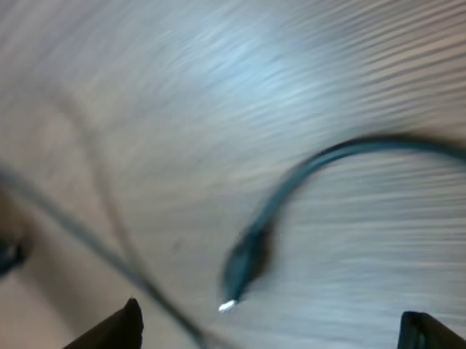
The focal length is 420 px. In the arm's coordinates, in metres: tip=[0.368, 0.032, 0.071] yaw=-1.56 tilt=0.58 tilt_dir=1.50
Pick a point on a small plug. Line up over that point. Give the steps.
Small plug: at (247, 262)
Spot straight below the gripper: (397, 201)
Gap right in the picture ≈ -0.073 m
Gap up in the picture ≈ -0.052 m
Picture right, in the arm's axes = (cos(yaw), sin(yaw)) = (cos(-1.56), sin(-1.56)) = (0.011, -1.000)
Picture up, in the arm's axes = (-sin(yaw), cos(yaw)) = (1.000, 0.011)
Move = gap right × picture right + gap up × picture up = -0.073 × (0.011, -1.000) + (-0.052) × (1.000, 0.011) = (-0.053, 0.072) m
New position = tip + move = (0.368, 0.032) + (-0.053, 0.072) = (0.315, 0.104) m
Length of the move = √((-0.053)² + 0.072²) = 0.089 m
Lined up before moving (within 0.02 m)? 0.089 ≥ 0.02, so no
